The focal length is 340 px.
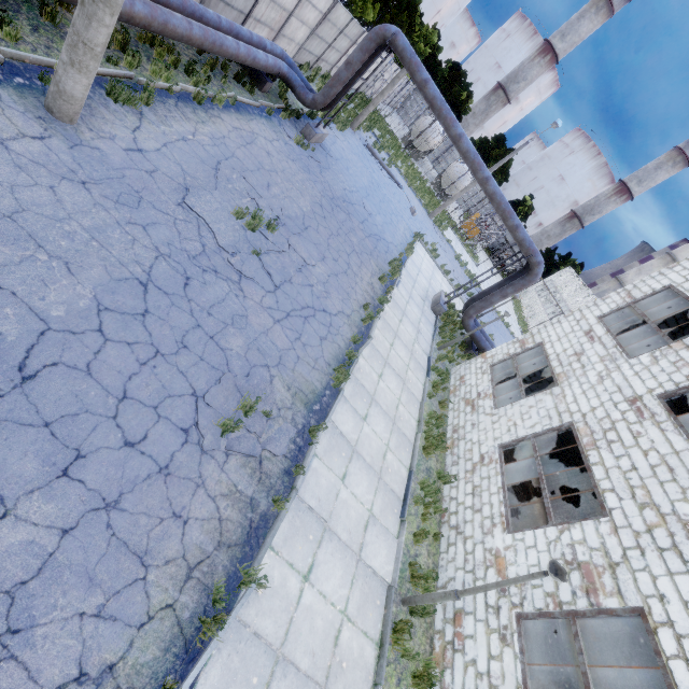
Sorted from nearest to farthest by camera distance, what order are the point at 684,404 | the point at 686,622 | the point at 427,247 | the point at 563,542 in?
the point at 686,622 → the point at 563,542 → the point at 684,404 → the point at 427,247

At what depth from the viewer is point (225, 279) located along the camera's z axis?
25.1 ft

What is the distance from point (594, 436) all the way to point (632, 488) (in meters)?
1.62

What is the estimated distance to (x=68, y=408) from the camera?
4.43 m

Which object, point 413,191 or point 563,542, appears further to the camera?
point 413,191

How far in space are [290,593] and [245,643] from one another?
0.91 meters

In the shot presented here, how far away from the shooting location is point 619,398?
885 centimetres

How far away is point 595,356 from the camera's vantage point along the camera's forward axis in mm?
10547

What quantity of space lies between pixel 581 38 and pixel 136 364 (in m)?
108

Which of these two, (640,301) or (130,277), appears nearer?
(130,277)

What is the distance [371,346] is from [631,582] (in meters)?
7.81

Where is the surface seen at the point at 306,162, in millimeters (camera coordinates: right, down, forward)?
(-1609, -7680, 14500)

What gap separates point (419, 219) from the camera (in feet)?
86.3

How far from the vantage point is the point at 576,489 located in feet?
55.2

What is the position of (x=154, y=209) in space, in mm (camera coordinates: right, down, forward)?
(-3898, -2771, 7066)

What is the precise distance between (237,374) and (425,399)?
739cm

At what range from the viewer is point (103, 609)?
3.81 m

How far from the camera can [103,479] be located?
4.36m

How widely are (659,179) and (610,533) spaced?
4204 inches

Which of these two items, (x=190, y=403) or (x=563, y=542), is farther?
(x=563, y=542)

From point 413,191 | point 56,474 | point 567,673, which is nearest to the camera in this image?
point 56,474

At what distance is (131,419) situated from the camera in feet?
16.1

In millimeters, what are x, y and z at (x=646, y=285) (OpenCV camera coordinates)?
(10149, -1972, 11578)
